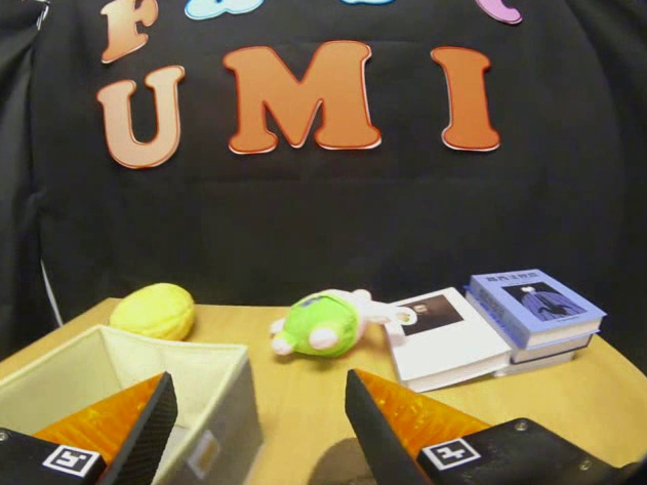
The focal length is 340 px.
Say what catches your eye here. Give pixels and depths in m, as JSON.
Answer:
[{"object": "table", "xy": [300, 400], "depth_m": 0.419}, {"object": "storage box", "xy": [208, 430], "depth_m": 0.188}, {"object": "green plush toy", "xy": [323, 324], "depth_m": 0.468}]

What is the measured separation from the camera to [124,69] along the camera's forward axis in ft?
2.349

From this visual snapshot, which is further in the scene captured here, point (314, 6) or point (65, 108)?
point (65, 108)

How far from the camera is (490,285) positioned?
54.9 centimetres

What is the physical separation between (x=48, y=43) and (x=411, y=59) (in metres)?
1.221

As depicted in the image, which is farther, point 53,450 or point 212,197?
point 212,197

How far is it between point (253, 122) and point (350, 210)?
0.334m

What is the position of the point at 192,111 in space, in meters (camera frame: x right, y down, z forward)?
(-0.318, -0.385, 0.742)

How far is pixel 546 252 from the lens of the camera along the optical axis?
0.791m

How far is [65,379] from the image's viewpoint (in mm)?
240

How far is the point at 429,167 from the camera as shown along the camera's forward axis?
75.8 centimetres

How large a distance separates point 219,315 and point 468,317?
505mm

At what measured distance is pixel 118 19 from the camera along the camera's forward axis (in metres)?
0.674

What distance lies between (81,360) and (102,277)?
0.763m

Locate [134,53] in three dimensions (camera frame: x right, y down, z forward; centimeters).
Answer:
(-50.8, -63.0, 70.4)

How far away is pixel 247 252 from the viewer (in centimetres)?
82.6

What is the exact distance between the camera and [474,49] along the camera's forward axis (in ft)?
2.212

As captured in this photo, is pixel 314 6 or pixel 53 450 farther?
pixel 314 6
